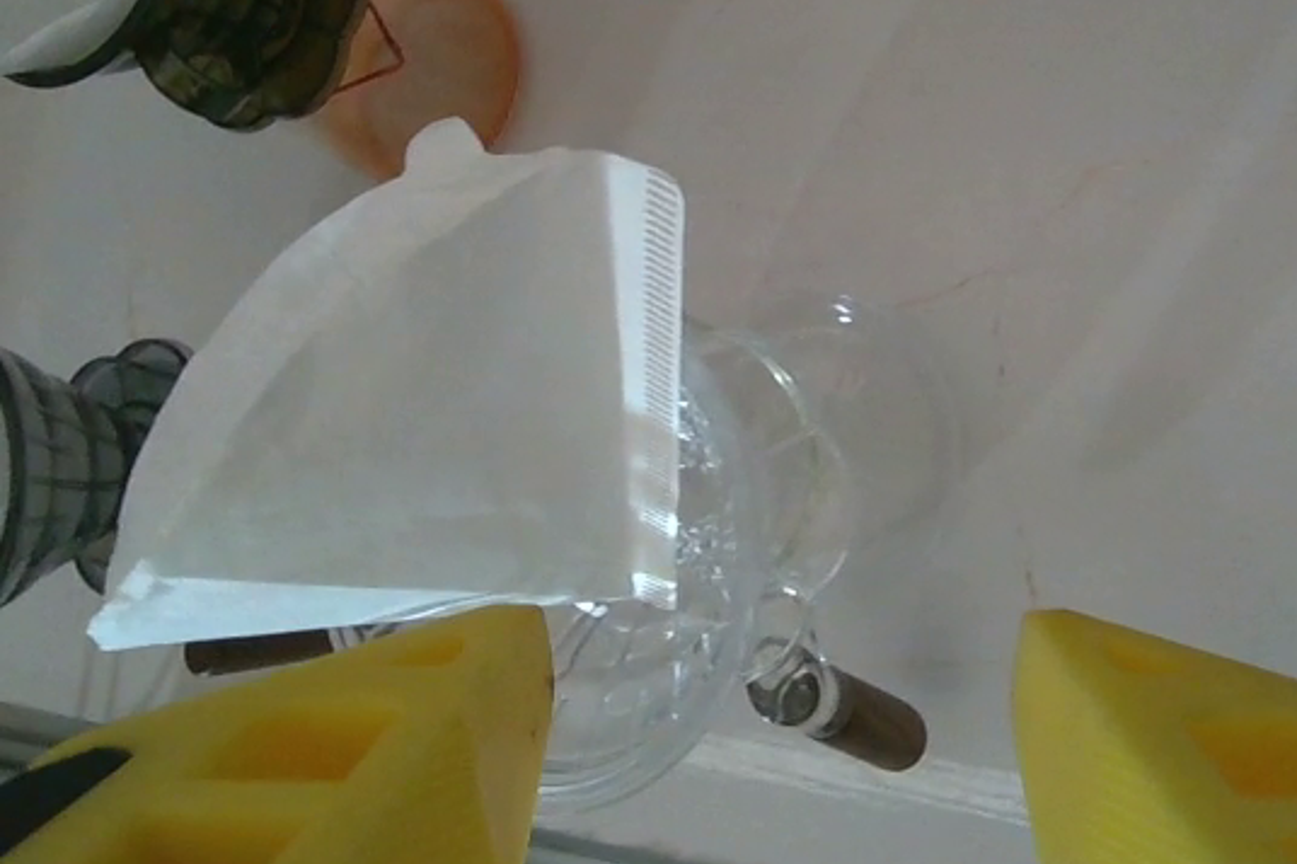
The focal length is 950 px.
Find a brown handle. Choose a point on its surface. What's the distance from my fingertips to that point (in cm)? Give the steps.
Where the fingertips would meet: pixel (783, 654), depth ≈ 9.4 cm
Brown handle: pixel (874, 727), depth ≈ 27.3 cm
Ahead = object depth − fingertip depth = 27.3 − 9.4 = 17.9 cm
Right of the fingertips ≈ 2.9 cm
Down from the fingertips ≈ 8.5 cm
Total distance = √(ahead² + right² + down²) = √(17.9² + 2.9² + 8.5²) = 20.0 cm
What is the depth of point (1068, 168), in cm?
33.6
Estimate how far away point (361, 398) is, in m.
0.153
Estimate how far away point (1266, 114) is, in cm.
31.3
